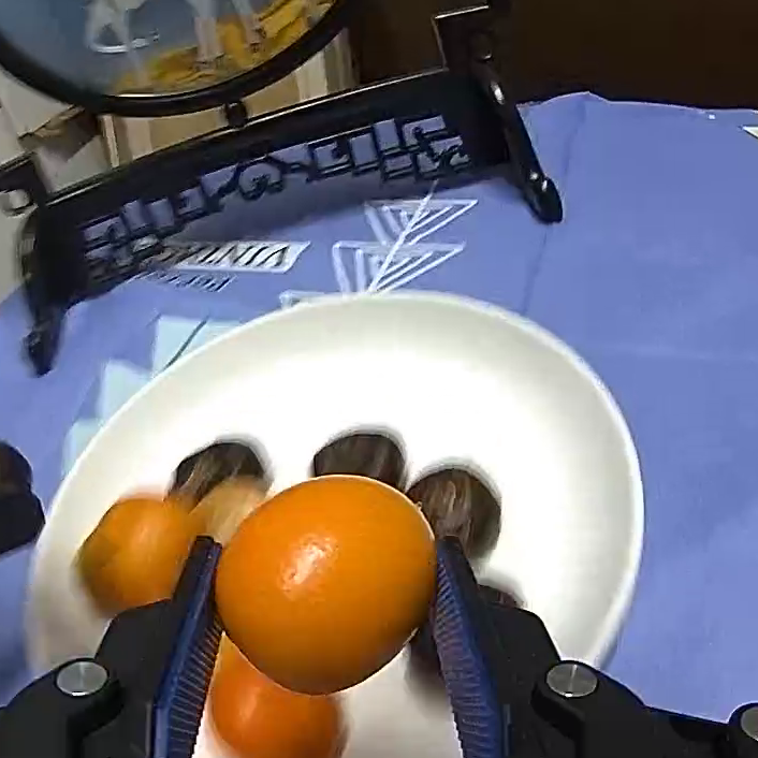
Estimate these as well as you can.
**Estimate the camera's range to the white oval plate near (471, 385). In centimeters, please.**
It's 30.4 cm away.

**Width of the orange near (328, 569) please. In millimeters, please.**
Roughly 39 mm.

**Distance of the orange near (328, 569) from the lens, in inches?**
The camera is 4.0 in from the orange near (328, 569).

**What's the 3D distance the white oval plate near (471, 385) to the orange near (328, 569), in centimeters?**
Around 21.4 cm.

